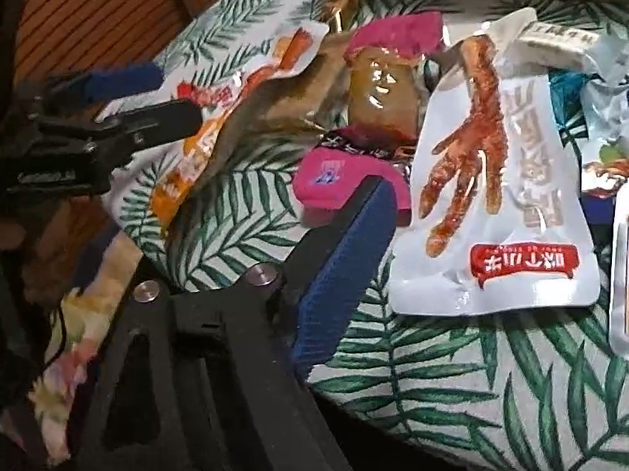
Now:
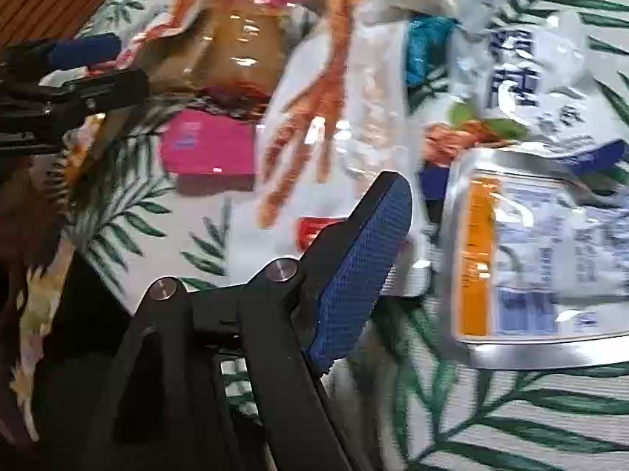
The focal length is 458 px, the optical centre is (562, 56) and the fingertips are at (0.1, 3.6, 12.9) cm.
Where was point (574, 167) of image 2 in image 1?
out of view
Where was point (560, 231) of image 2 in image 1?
out of view
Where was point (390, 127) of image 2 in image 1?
[546, 166]
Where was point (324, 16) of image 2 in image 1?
[457, 68]
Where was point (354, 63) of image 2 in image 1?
[505, 110]
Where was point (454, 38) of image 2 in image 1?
[587, 91]
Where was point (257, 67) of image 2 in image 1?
[398, 112]
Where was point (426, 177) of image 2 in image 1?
[586, 206]
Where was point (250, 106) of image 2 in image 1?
[392, 147]
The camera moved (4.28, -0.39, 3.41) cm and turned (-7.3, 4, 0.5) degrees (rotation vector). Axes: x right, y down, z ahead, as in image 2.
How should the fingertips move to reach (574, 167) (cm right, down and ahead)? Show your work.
Match in image 1: out of view, so can't triangulate
Estimated depth ≈ 13.8 cm
Right of the camera = (x - centre x) × depth / focal length = (574 - 562) × 13.8 / 458 = 0.4 cm
Down from the camera = (y - centre y) × depth / focal length = (167 - 56) × 13.8 / 458 = 3.3 cm
From the fingertips = (right, down, depth) - fingertips = (0.4, 3.3, 13.8) - (0.1, 3.6, 12.9) = (0.3, -0.3, 0.9) cm
Between the fingers? maybe
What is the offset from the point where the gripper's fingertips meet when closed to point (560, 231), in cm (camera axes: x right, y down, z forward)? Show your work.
Match in image 1: out of view, so can't triangulate
Estimated depth ≈ 11.9 cm
Right of the camera ≈ 0.0 cm
Down from the camera ≈ 4.8 cm
From the fingertips = (right, down, depth) - fingertips = (0.0, 4.8, 11.9) - (0.1, 3.6, 12.9) = (-0.1, 1.2, -1.0) cm
Between the fingers? yes
